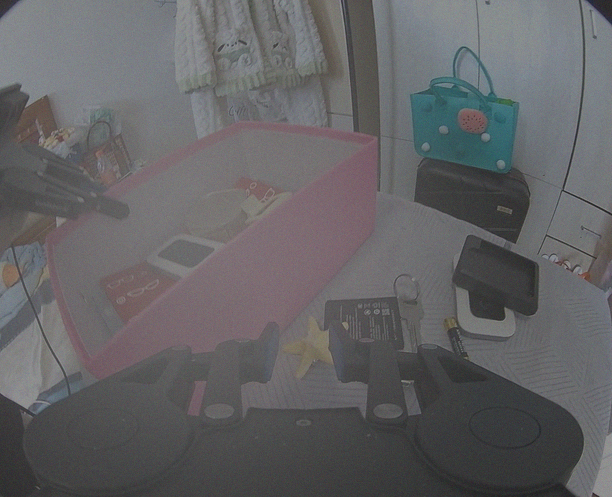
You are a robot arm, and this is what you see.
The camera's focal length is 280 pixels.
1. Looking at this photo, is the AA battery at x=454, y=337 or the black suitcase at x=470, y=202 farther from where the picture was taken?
the black suitcase
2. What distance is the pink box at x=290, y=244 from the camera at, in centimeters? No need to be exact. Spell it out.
nineteen centimetres
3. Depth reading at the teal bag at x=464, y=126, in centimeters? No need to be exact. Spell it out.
fifty-nine centimetres
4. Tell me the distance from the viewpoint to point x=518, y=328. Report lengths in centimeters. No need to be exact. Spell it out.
twenty centimetres
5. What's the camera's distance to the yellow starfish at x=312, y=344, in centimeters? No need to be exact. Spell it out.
twenty centimetres
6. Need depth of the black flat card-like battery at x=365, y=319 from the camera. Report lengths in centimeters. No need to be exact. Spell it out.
twenty-two centimetres
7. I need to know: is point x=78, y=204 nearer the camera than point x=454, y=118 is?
yes
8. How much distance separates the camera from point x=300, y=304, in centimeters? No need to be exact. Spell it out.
twenty-four centimetres
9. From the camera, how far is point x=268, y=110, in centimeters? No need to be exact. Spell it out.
one hundred thirty-two centimetres
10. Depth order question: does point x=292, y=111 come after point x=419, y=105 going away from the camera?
yes
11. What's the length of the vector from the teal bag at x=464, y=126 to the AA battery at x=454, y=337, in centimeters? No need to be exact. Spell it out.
sixty-five centimetres
